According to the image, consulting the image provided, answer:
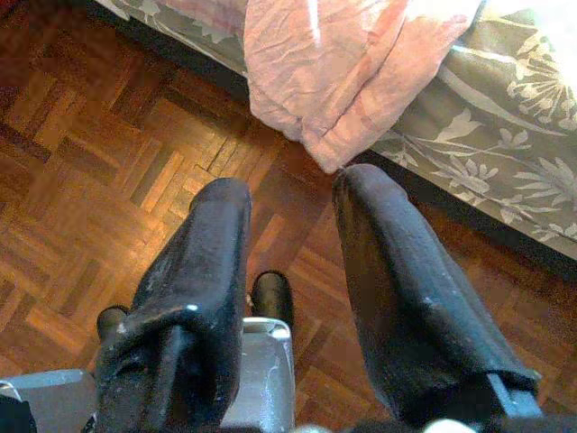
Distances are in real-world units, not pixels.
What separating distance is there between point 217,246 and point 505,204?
1.610ft

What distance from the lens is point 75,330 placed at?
676mm

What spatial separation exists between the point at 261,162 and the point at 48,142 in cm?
42.5

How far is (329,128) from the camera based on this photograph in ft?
1.238

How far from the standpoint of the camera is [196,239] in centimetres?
6.5

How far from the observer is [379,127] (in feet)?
1.163

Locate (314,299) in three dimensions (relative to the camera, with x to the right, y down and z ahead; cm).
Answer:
(5.3, 16.2, 67.2)

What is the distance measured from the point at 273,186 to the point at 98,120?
36.9 centimetres

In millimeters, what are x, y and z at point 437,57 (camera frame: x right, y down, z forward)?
(125, -128, 292)

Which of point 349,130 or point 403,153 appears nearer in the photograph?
point 349,130

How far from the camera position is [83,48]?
0.710 metres

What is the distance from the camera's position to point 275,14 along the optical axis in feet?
1.033

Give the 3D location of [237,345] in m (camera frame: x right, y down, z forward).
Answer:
(-0.008, 0.023, 0.063)

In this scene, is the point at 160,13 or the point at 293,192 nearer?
the point at 160,13

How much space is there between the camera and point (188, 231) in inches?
2.70

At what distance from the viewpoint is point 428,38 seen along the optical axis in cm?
28.3

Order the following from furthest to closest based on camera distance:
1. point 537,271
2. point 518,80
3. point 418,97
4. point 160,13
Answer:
point 537,271, point 160,13, point 418,97, point 518,80

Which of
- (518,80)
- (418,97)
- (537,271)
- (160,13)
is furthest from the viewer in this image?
(537,271)

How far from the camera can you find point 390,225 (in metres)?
0.067

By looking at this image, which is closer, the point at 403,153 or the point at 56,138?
the point at 403,153

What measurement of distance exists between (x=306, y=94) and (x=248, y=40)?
0.075 meters

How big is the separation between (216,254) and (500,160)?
0.400 meters

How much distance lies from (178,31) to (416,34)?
12.39 inches
